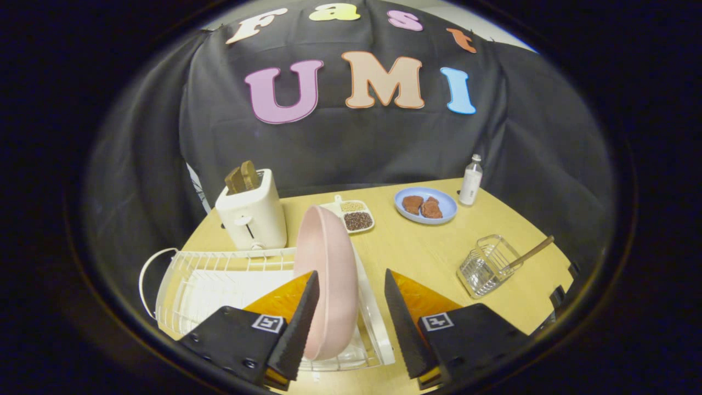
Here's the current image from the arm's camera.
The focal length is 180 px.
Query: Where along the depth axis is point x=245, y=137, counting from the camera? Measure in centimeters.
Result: Estimated at 54.7 centimeters.
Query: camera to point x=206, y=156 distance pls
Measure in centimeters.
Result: About 52.1 centimeters.
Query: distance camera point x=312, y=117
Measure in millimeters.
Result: Looks like 584 millimeters.
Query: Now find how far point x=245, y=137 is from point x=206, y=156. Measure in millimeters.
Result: ~205 millimeters
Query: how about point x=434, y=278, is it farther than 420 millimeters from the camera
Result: nope
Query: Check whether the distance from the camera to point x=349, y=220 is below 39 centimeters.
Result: nope
